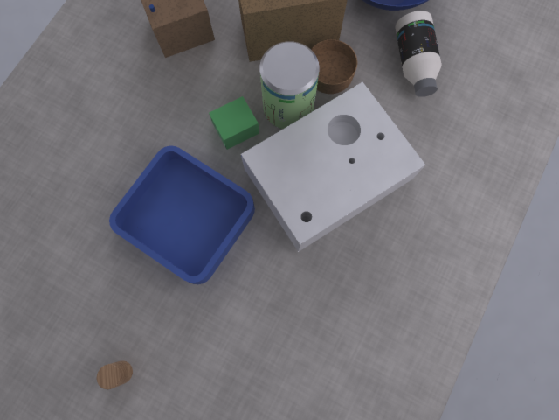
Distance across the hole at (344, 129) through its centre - 0.044m
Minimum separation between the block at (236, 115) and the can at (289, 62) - 0.019m
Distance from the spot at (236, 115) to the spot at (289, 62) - 0.111m
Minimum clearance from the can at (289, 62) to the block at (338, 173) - 0.010m
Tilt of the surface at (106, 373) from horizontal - 0 deg
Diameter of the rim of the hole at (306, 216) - 0.014m
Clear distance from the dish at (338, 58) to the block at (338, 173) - 0.024m
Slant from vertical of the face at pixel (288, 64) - 90 deg
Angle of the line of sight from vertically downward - 14 deg
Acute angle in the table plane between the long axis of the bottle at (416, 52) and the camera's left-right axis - 85 deg
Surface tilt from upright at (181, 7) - 90 deg
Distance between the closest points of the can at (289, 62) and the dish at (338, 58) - 0.011m
